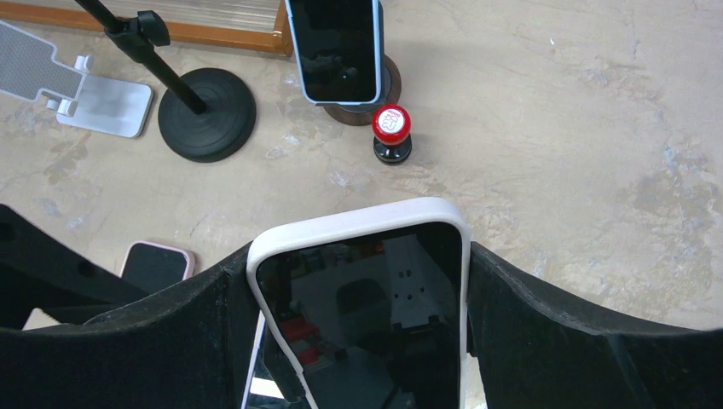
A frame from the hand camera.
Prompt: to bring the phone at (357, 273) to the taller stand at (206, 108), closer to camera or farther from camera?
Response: farther

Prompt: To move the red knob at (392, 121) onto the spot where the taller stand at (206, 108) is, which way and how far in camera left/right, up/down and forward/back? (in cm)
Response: left by 20.1, then up by 3.4, then forward by 7.8

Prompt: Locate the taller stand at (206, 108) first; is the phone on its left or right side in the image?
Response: right

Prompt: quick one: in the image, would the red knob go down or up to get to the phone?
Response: down

